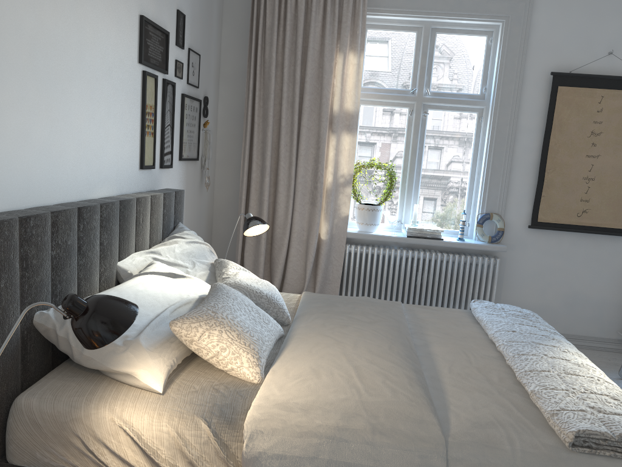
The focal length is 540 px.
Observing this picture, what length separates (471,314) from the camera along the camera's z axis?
2824mm

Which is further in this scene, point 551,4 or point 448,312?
point 551,4

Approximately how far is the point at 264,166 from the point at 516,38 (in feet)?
6.67

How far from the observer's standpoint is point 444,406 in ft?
5.65

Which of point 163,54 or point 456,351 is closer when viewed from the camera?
point 456,351

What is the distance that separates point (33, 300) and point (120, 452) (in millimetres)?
567

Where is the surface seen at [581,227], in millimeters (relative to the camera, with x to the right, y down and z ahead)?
(2018, -121, 4016)

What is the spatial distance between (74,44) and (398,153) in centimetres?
265

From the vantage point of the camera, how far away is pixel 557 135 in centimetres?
393

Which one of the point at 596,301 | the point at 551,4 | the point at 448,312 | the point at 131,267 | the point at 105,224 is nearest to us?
the point at 105,224

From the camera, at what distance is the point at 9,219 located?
5.15 ft

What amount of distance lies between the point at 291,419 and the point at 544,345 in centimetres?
119

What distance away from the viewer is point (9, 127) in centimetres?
178

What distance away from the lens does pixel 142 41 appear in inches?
106

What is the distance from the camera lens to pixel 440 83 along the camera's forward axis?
4112 mm

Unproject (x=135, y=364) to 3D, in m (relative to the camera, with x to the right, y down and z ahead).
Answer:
(-0.56, 0.38, 1.70)

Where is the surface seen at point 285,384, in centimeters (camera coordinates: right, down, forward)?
(-8, 45, 173)

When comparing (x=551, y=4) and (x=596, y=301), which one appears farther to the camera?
(x=596, y=301)

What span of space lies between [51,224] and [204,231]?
7.67 feet

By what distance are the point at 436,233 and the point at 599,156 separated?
1.30 metres

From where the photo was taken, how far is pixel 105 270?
2.20 m

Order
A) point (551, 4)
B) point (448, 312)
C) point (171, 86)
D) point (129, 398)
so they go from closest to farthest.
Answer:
1. point (129, 398)
2. point (448, 312)
3. point (171, 86)
4. point (551, 4)

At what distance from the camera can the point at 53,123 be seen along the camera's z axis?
6.65 ft
